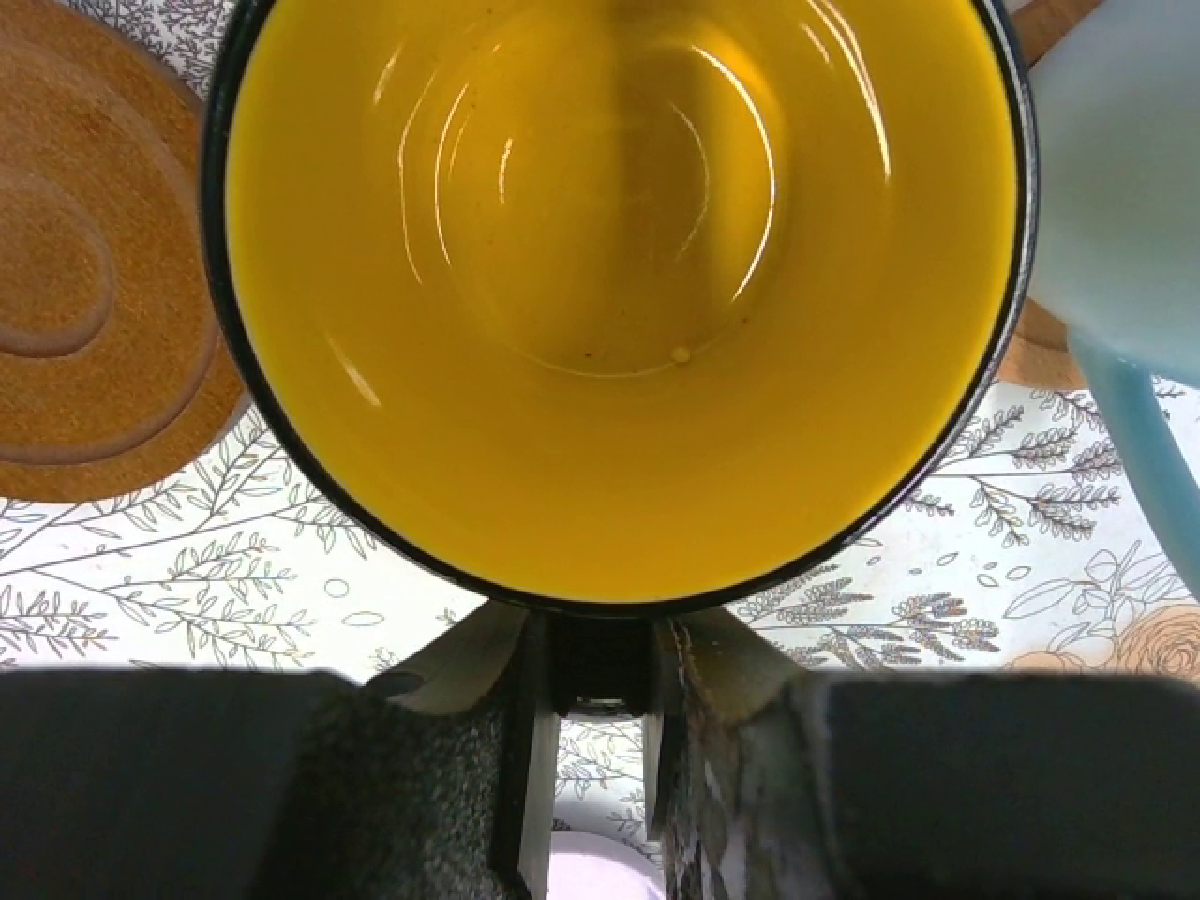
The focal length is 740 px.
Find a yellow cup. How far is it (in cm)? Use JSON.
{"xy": [619, 299], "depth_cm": 14.9}
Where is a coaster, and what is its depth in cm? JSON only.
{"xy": [119, 375], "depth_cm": 16.6}
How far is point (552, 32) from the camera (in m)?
0.136
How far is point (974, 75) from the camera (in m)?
0.082
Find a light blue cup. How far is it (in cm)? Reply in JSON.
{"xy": [1118, 85], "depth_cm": 11.0}
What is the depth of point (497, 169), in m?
0.142
